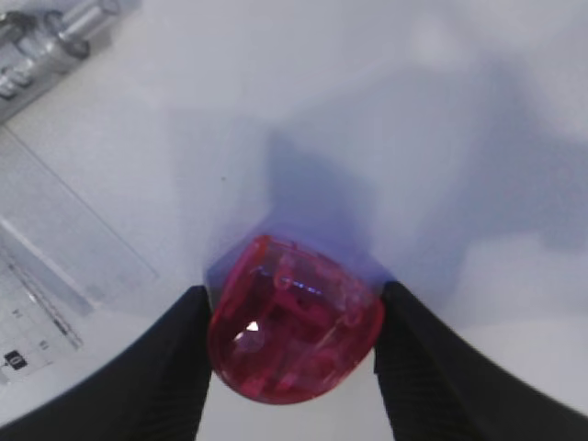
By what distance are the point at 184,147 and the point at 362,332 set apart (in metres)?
0.060

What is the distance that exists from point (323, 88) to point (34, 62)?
2.31 inches

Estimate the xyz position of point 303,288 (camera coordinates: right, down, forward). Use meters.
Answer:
(0.002, 0.019, 0.103)

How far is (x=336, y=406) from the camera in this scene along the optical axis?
5.46 inches

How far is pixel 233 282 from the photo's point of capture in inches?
4.22

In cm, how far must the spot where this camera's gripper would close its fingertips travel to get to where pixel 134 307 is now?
4.5

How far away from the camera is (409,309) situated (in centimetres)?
10.0

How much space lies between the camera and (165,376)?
81 millimetres

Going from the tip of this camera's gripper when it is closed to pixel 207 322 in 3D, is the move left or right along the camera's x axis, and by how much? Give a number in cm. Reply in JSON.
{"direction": "left", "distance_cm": 2.0}

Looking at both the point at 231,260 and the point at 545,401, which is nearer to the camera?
the point at 545,401

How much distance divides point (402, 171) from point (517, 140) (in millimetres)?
25

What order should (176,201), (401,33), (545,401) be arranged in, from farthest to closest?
(176,201) → (401,33) → (545,401)

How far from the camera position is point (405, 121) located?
0.322 feet

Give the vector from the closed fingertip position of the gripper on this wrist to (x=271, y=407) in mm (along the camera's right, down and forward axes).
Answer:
(-6, 38, 20)

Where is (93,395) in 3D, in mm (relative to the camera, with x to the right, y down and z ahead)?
(-32, 30, 71)

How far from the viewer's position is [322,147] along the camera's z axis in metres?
0.102

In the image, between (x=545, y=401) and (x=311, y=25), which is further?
(x=311, y=25)

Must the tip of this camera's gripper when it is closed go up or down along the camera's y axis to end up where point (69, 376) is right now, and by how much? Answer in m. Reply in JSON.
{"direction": "down", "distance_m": 0.029}

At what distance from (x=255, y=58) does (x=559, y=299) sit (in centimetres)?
9.4

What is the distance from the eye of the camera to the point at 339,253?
0.375ft

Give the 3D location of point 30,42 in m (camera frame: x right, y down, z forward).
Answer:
(-0.053, -0.032, 0.090)

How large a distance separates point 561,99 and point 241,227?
0.076 m

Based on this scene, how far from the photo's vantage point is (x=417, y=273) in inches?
4.52

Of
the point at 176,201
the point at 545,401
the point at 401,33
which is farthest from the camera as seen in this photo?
the point at 176,201

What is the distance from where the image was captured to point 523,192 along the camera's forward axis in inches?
4.04
